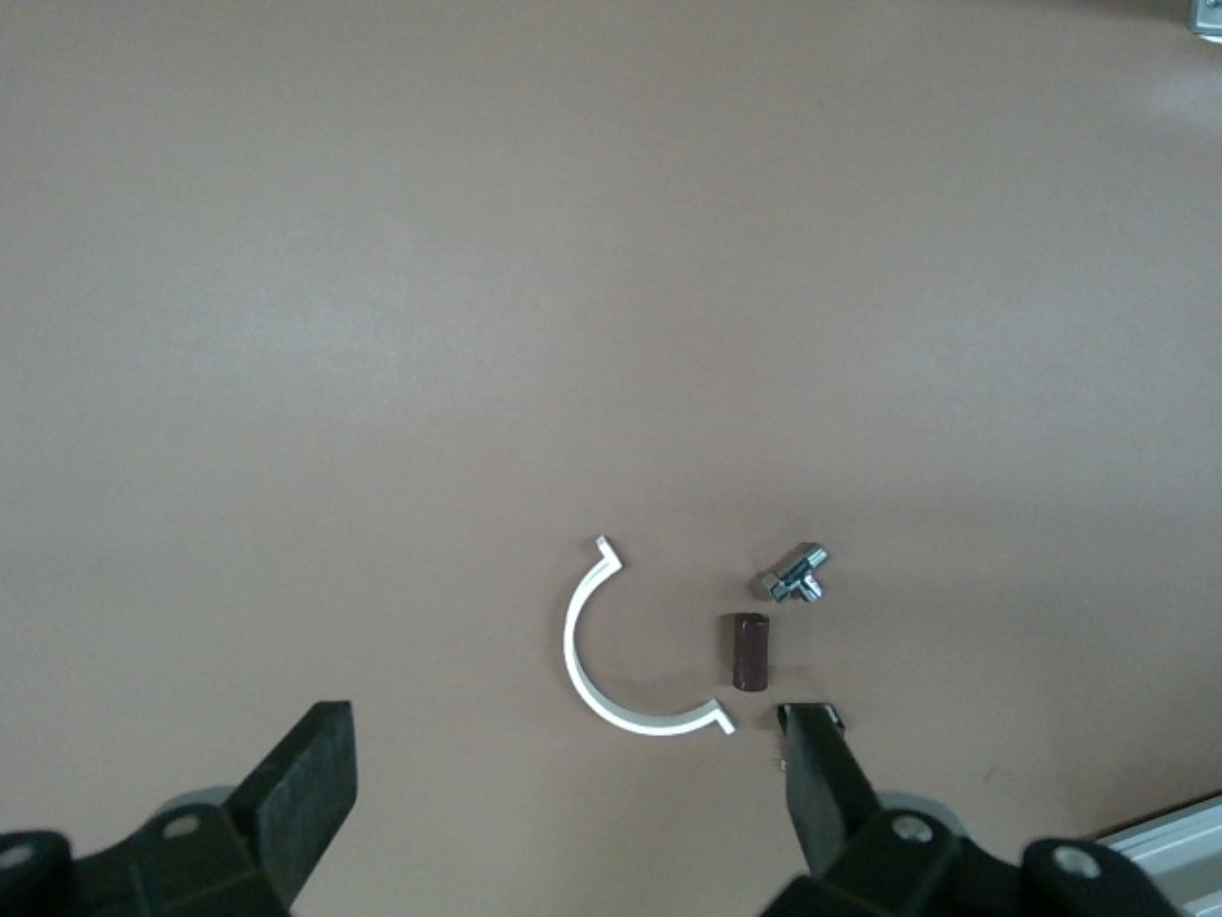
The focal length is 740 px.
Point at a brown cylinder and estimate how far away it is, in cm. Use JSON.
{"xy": [749, 625], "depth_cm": 62.0}
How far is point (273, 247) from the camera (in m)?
0.601
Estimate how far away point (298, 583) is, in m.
0.627
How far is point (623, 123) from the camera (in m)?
0.600
